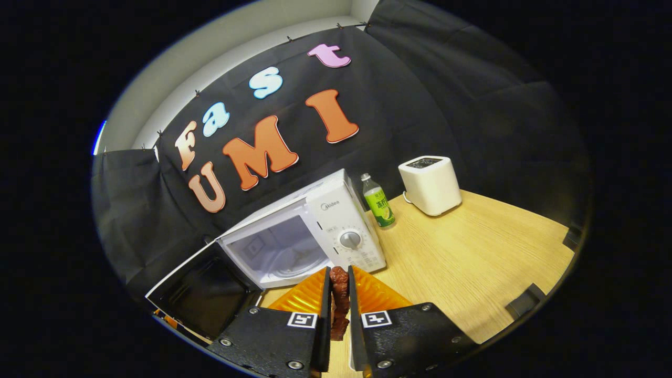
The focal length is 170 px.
### Of the spot at pixel (336, 86) and the spot at pixel (219, 245), which has the smaller depth? Reply in plain English.
Of the spot at pixel (336, 86) and the spot at pixel (219, 245), the shallower in depth is the spot at pixel (219, 245).

### I'd like the distance from the camera to the meat strip. Reply in plain English.
Measured from the camera, the meat strip is 0.099 metres away.

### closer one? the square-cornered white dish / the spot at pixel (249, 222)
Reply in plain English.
I can't spot any square-cornered white dish.

